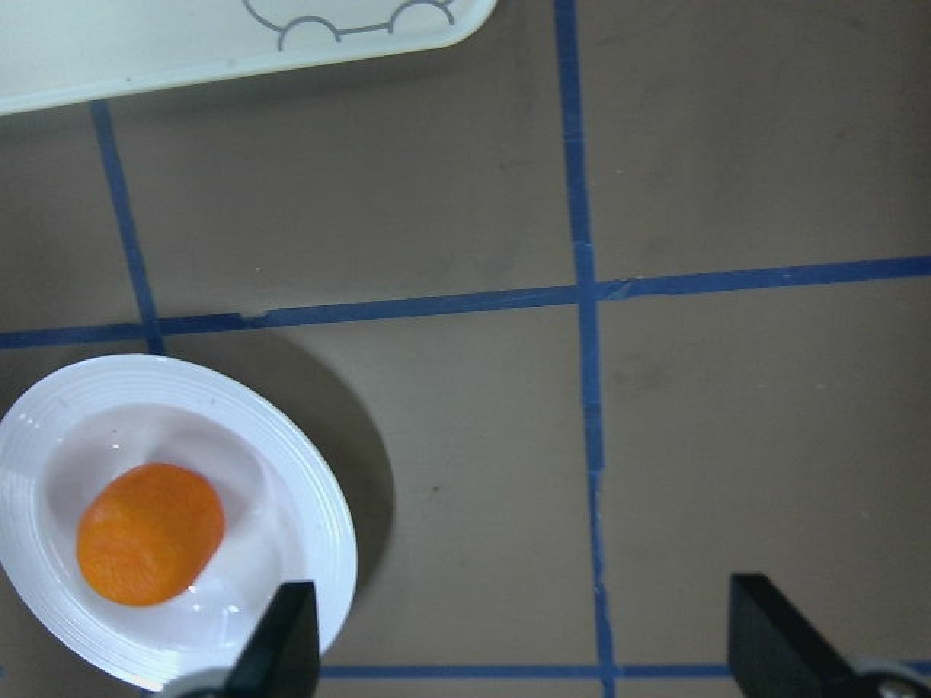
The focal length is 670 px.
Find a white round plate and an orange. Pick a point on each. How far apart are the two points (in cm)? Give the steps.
White round plate: at (108, 415), depth ≈ 37.0 cm
Orange: at (150, 531), depth ≈ 34.1 cm
Difference in the image plane ≈ 6.7 cm
Depth difference = 37.0 − 34.1 = 2.9 cm
Straight-line distance = √(difference in the image plane² + depth difference²) = √(6.7² + 2.9²) = 7.3 cm
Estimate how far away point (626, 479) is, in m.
0.369
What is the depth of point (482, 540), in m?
0.391
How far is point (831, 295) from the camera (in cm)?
32.8
